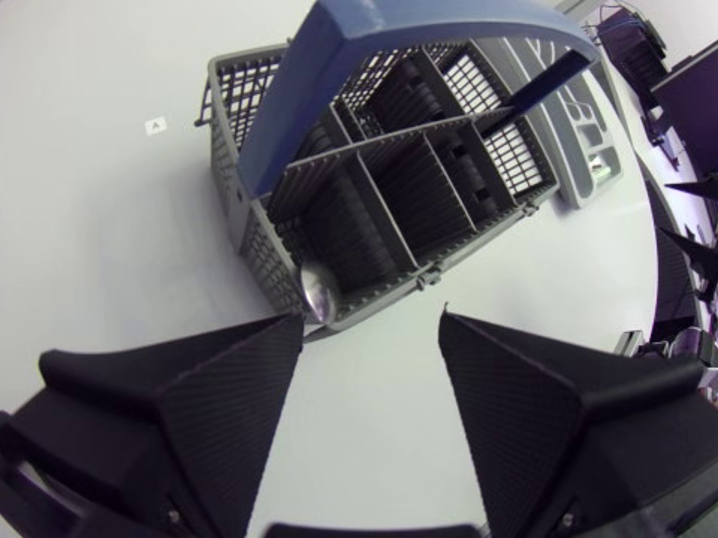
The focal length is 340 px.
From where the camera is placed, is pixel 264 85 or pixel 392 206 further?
pixel 392 206

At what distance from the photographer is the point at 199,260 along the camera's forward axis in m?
0.231

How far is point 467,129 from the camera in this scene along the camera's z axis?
21.5cm

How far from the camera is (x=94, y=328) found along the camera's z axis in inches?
7.45

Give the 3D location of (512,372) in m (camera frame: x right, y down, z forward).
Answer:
(0.031, 0.022, 0.062)

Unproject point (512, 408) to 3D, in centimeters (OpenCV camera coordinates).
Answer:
(3.1, 3.0, 6.1)

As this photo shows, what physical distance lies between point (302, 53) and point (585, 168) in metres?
0.519

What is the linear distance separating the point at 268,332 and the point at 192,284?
174 mm

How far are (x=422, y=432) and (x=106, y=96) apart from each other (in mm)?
415

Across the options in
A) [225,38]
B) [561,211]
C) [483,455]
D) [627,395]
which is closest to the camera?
[627,395]

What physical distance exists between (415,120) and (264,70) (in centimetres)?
12.6

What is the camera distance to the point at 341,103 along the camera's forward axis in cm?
22.9

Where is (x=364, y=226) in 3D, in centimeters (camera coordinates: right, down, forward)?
(0.3, -2.3, 18.4)

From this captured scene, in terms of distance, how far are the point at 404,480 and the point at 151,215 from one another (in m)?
0.303

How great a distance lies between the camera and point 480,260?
13.25 inches

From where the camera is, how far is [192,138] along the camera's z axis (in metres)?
0.241

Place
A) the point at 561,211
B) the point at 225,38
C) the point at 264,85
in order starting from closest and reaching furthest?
the point at 264,85
the point at 225,38
the point at 561,211

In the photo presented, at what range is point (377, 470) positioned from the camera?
25.4cm

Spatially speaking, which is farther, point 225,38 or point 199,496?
point 225,38

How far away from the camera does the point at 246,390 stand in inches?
2.79

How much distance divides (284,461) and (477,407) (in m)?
0.206

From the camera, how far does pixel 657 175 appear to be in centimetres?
76.1

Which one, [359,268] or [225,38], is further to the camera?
[225,38]
